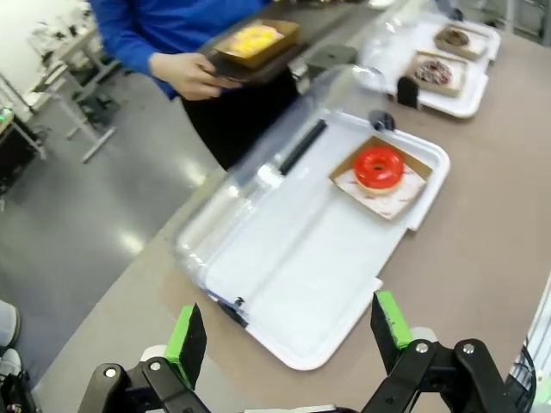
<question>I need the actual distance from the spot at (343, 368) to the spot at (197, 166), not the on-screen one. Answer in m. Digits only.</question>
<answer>1.900</answer>
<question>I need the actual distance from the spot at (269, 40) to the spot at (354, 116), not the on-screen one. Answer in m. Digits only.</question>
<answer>0.233</answer>
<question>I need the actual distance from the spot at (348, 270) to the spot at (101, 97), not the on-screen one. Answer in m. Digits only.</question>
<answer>3.611</answer>
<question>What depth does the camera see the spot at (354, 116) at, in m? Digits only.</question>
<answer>0.611</answer>
